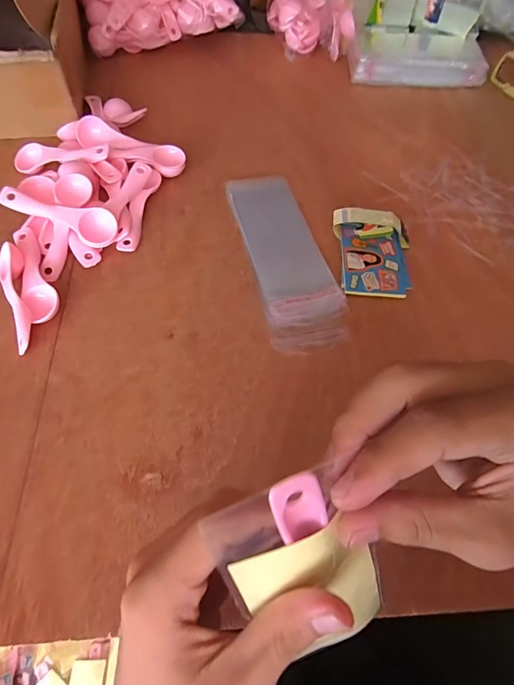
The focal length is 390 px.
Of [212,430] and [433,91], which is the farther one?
[433,91]

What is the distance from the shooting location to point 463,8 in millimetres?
579

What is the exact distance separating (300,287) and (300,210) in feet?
0.37

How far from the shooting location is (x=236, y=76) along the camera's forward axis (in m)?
0.57

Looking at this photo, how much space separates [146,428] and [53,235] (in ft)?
0.72

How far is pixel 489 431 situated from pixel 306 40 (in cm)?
67.4

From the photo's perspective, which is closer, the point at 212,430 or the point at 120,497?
the point at 120,497

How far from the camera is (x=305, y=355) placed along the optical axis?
344mm

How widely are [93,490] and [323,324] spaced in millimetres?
233

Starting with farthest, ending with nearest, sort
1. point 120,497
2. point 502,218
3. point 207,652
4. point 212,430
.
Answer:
point 502,218 → point 212,430 → point 120,497 → point 207,652

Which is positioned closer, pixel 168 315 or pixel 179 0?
pixel 168 315

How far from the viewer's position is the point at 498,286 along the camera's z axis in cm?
39.6

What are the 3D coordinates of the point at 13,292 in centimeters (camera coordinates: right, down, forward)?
(-21.4, -4.4, 34.0)

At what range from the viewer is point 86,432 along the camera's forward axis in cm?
30.0

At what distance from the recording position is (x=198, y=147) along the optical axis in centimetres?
49.3

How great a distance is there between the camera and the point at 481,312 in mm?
382

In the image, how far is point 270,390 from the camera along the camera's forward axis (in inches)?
12.74

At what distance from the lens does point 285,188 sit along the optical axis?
45.1 centimetres

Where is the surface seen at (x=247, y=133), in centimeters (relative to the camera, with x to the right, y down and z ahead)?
(-1.2, -27.7, 51.3)

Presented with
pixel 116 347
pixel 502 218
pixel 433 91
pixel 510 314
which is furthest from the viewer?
pixel 433 91

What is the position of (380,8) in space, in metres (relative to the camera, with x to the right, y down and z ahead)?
(0.185, -0.499, 0.579)

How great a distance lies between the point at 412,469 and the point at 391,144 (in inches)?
19.63

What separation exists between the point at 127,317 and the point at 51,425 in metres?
0.11
